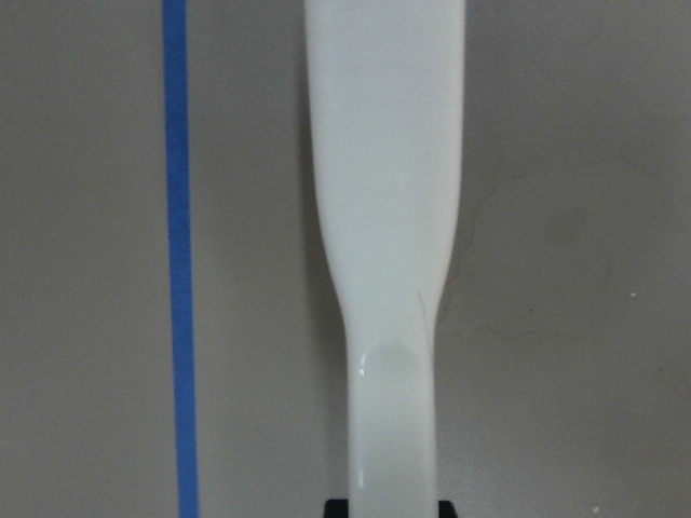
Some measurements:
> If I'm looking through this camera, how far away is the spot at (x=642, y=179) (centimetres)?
21 cm from the camera.
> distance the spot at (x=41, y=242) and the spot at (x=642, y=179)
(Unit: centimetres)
My estimate is 26 cm.
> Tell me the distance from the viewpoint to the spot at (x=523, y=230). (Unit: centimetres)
Close to 21 cm.
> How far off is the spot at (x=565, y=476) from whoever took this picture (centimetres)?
About 23 cm.
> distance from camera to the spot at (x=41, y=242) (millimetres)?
It's roughly 222 mm from the lens.
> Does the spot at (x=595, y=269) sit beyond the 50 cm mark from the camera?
No
